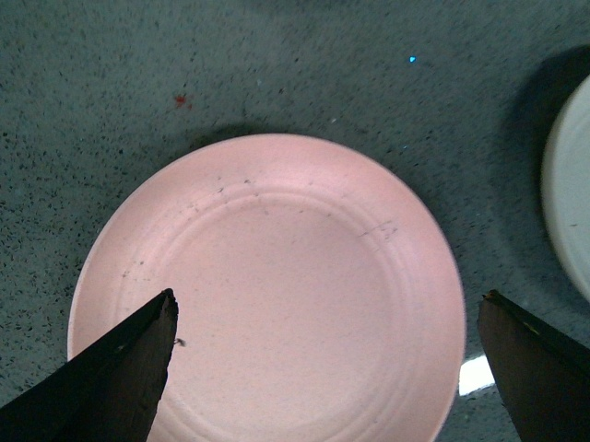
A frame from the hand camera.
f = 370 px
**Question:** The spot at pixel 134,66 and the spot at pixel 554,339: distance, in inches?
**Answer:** Somewhere around 10.4 inches.

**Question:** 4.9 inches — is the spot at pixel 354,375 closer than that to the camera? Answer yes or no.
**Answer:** No

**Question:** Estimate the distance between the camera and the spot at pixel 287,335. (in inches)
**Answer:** Depth: 9.3 inches.

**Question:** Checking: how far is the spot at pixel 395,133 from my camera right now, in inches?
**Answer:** About 10.5 inches from the camera.

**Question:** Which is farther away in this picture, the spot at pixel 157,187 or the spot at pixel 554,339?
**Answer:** The spot at pixel 157,187 sits farther back.

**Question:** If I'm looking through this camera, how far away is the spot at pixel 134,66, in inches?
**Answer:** Around 9.5 inches.

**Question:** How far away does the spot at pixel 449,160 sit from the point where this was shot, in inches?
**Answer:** That's 10.7 inches.

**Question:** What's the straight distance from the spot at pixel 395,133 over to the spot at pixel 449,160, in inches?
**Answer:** The distance is about 1.8 inches.

